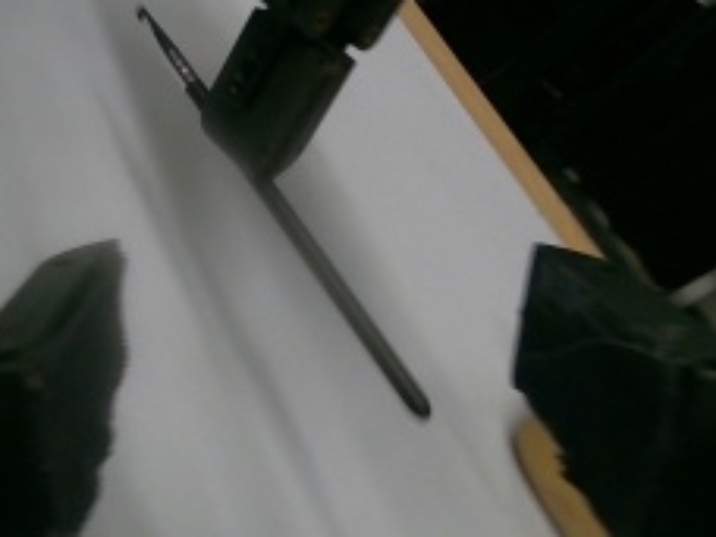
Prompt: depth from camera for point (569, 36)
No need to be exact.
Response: about 157 centimetres

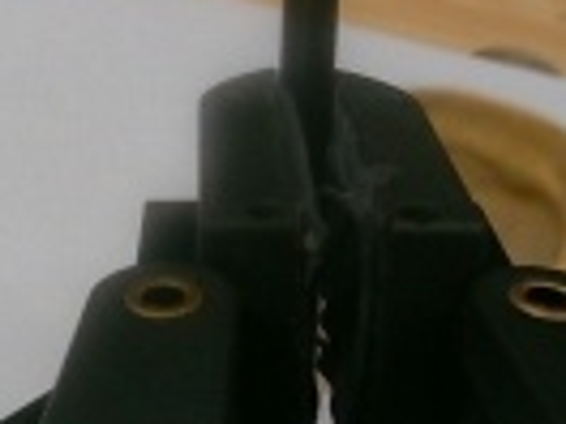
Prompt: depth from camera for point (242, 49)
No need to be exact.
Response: about 41 centimetres

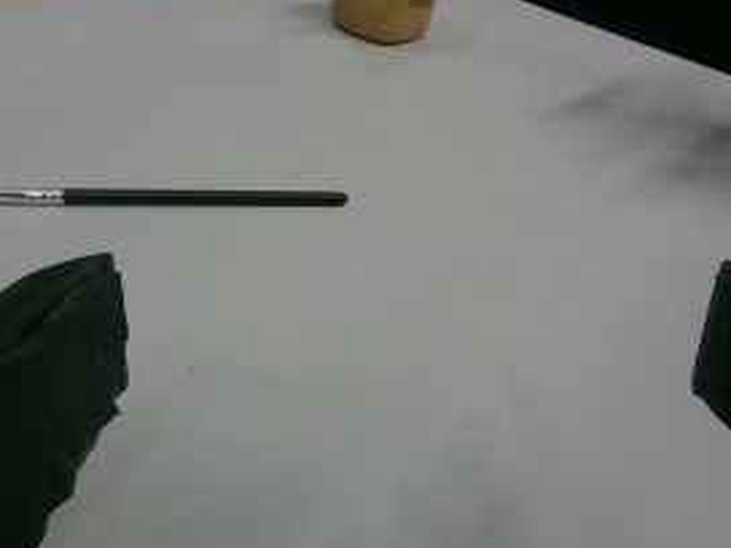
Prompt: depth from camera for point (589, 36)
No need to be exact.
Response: about 58 centimetres

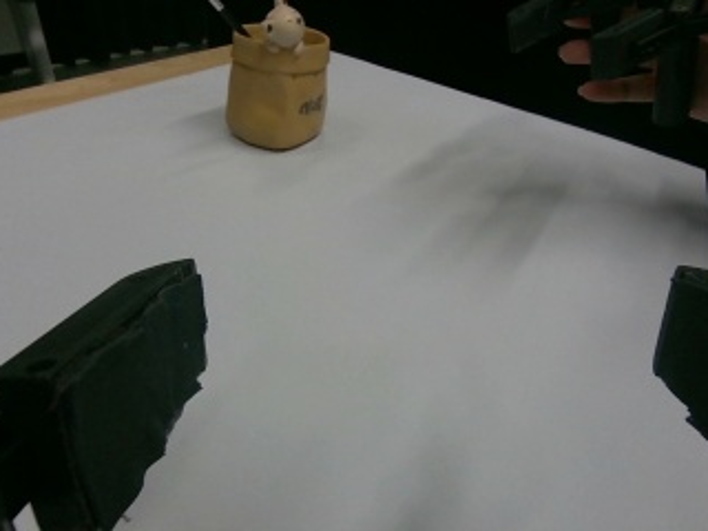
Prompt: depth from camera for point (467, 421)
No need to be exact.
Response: about 20 centimetres

